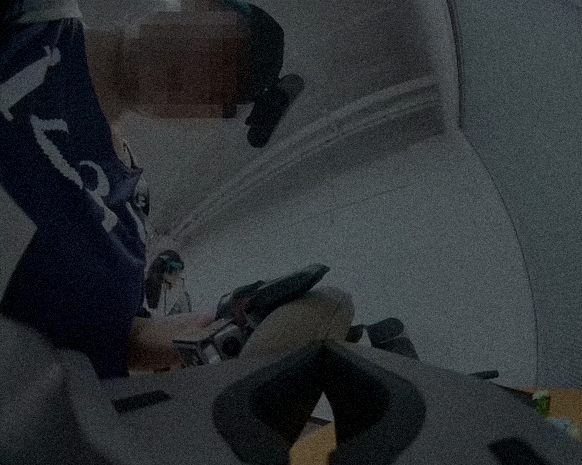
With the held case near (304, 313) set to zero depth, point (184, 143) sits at 2.6 m.
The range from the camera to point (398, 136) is 1.6 m.
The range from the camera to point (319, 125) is 1.6 m.
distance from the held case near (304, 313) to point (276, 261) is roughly 2.0 m
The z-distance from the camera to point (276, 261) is 2.1 m.
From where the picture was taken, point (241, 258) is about 2.7 m away.
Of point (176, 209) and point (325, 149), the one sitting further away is point (176, 209).
